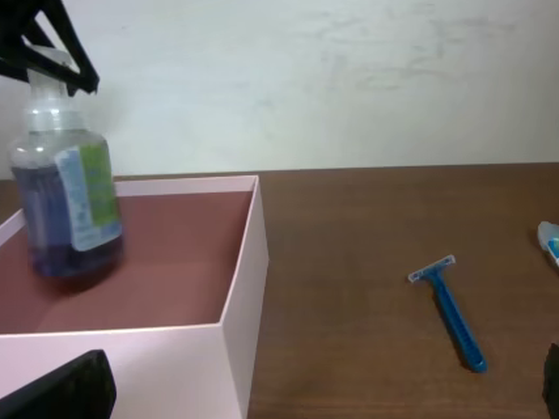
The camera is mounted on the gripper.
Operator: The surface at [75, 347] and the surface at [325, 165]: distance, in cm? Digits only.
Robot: 45.4
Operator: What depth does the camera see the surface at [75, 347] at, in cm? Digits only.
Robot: 23.7
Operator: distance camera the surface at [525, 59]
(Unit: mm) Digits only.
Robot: 527
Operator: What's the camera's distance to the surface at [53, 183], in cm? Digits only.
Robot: 31.7
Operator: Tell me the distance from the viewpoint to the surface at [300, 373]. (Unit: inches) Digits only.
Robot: 11.8
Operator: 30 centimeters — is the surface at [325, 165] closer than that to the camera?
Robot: No.
